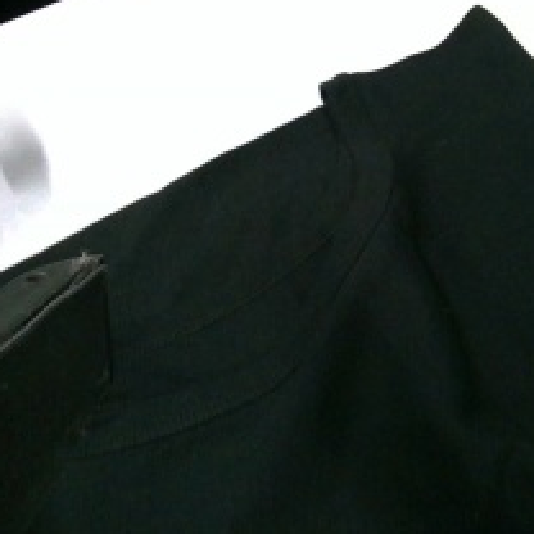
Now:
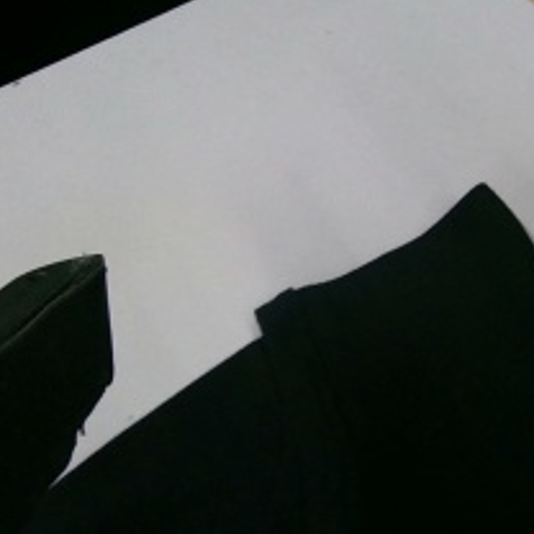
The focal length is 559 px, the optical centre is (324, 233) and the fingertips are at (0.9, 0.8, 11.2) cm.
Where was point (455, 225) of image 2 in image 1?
[462, 38]
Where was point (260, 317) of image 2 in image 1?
[323, 90]
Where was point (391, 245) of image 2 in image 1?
[417, 51]
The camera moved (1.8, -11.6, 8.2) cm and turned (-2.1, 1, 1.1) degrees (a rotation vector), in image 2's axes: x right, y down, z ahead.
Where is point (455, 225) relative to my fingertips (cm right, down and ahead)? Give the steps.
In image 1: (462, 38)
Lens distortion: small
Without the rotation = (462, 38) rotated by (2.1, -1, -1.1) degrees = (450, 13)
Disparity in y = 13 − 225 = -212 px
Pixels from centre = 13 − 233 = -220 px
Depth = (focal length × move down − pixels from centre × move ahead) ÷ disparity = (559 × (-11.6) − (-220) × 8.2) ÷ (-212) = (-6484.4 − (-1804)) ÷ (-212) = -4680.4 ÷ (-212) = 22.1 cm
Right of the camera = (x − centre x) × depth ÷ focal length = (455 − 324) × 22.1 ÷ 559 = 5.2 cm
Down from the camera = (y − centre y) × depth ÷ focal length = (225 − 233) × 22.1 ÷ 559 = -0.3 cm
From the fingertips = (right, down, depth) − fingertips = (5.2, -0.3, 22.1) − (0.9, 0.8, 11.2) = (4.3, -1.1, 10.9) cm
Would the fingertips close on that exact spot? no
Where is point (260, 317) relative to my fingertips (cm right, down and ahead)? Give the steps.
In image 1: (323, 90)
Lens distortion: small
Without the rotation = (323, 90) rotated by (2.1, -1, -1.1) degrees = (310, 68)
Disparity in y = 68 − 317 = -249 px
Pixels from centre = 68 − 233 = -165 px
Depth = (focal length × move down − pixels from centre × move ahead) ÷ disparity = (559 × (-11.6) − (-165) × 8.2) ÷ (-249) = (-6484.4 − (-1353)) ÷ (-249) = -5131.4 ÷ (-249) = 20.6 cm
Right of the camera = (x − centre x) × depth ÷ focal length = (260 − 324) × 20.6 ÷ 559 = -2.4 cm
Down from the camera = (y − centre y) × depth ÷ focal length = (317 − 233) × 20.6 ÷ 559 = 3.1 cm
From the fingertips = (right, down, depth) − fingertips = (-2.4, 3.1, 20.6) − (0.9, 0.8, 11.2) = (-3.3, 2.3, 9.4) cm
Would the fingertips close on that exact spot? no
